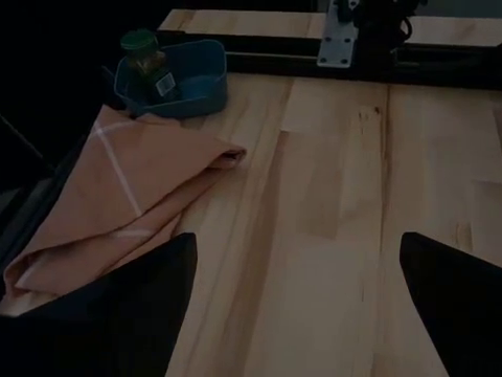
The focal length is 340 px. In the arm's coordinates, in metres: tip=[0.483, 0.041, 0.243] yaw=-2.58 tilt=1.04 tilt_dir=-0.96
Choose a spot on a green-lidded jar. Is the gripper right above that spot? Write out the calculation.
Green-lidded jar: pixel (146, 59)
Where the gripper would land: below the picture
Gap right in the picture: about -0.183 m
Gap up in the picture: about 0.360 m
Picture right, in the arm's axes = (cos(yaw), sin(yaw)) = (cos(-2.58), sin(-2.58)) = (-0.846, -0.533)
Picture up, in the arm's axes = (-sin(yaw), cos(yaw)) = (0.533, -0.846)
Move = gap right * picture right + gap up * picture up = -0.183 * (-0.846, -0.533) + 0.360 * (0.533, -0.846) = (0.347, -0.207) m
Goal = tip + move = (0.483, 0.041) + (0.347, -0.207) = (0.830, -0.166) m
Length of the move = sqrt(0.347^2 + (-0.207)^2) = 0.404 m
Lined up (within 0.02 m)? 0.404 >= 0.02, so no
